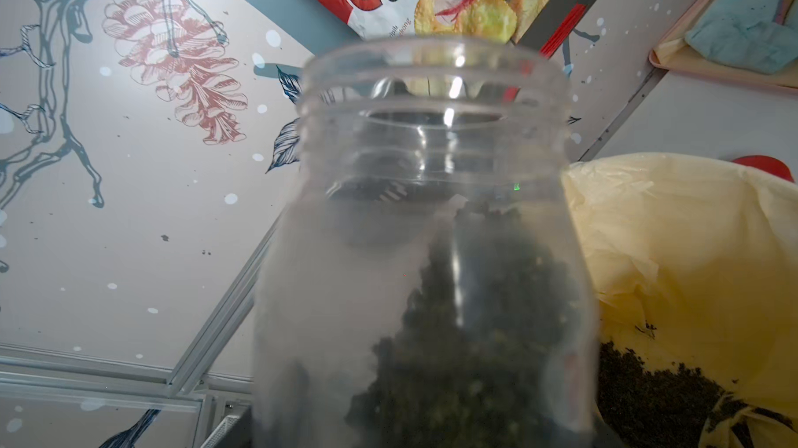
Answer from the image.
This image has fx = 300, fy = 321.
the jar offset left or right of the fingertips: right 0.007 metres
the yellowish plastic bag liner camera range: 0.254 metres
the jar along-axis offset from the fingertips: 0.014 metres
